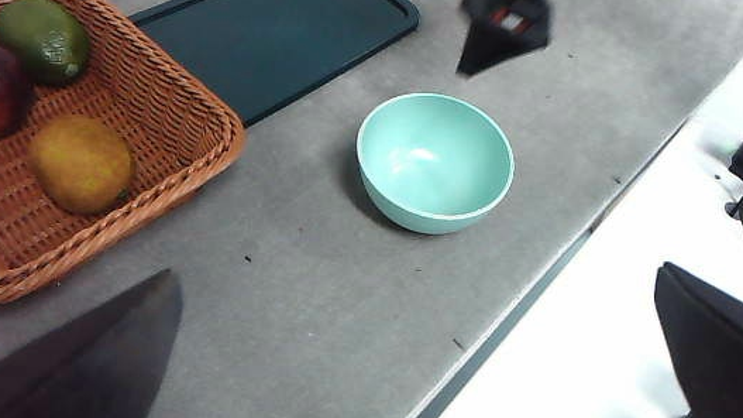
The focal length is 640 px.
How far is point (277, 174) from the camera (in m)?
0.508
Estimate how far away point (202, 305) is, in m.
0.428
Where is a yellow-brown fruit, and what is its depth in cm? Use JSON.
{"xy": [81, 165], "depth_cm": 41.9}
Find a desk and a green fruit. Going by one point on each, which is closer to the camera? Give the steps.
Desk: at (313, 326), depth ≈ 43.1 cm
Green fruit: at (45, 38), depth ≈ 47.7 cm
Comparison: 43.1 < 47.7
Answer: desk
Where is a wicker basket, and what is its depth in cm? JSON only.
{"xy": [172, 93], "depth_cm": 47.3}
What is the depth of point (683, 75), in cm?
68.7
